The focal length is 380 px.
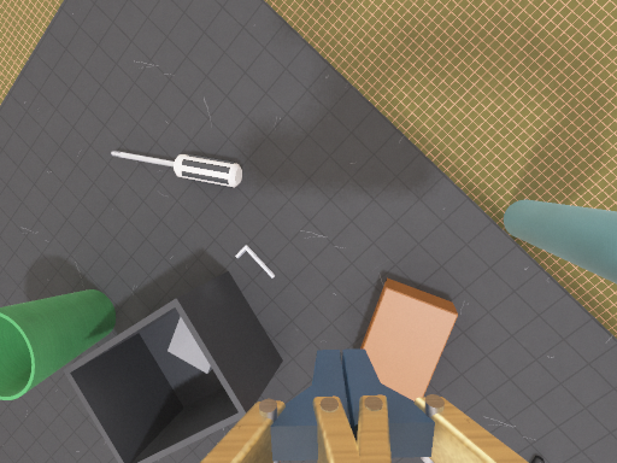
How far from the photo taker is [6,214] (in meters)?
0.414

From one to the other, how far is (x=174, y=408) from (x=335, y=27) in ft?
2.883

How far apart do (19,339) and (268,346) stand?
0.234m

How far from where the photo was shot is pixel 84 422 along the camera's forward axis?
0.426 m

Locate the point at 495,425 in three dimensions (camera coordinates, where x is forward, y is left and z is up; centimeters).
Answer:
(32.1, -16.0, -16.5)

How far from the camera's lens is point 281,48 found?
32.2 cm

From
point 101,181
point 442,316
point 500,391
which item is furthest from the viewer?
point 101,181

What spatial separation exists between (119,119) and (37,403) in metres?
0.343

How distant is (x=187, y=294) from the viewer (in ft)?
0.946

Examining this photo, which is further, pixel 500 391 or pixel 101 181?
pixel 101 181

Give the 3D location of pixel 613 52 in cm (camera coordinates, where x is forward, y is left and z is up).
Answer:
(78.8, -63.9, 37.5)

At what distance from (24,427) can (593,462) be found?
0.589m

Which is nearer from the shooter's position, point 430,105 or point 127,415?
point 127,415

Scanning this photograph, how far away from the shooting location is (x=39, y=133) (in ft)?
1.281

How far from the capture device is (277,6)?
93.4 centimetres

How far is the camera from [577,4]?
31.17 inches

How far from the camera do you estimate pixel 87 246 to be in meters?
0.394
